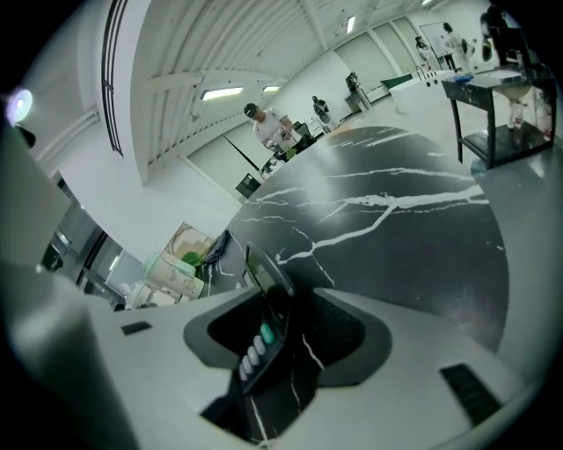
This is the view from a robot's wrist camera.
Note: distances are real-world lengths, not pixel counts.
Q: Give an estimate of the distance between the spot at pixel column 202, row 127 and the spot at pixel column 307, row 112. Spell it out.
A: twelve feet
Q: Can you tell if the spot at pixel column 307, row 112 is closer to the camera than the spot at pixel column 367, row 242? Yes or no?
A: no
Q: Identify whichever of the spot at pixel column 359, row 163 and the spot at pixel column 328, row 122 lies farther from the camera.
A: the spot at pixel column 328, row 122
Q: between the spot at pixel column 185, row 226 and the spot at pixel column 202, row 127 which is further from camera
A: the spot at pixel column 202, row 127
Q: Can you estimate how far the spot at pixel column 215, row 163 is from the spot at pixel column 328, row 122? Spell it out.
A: fourteen feet
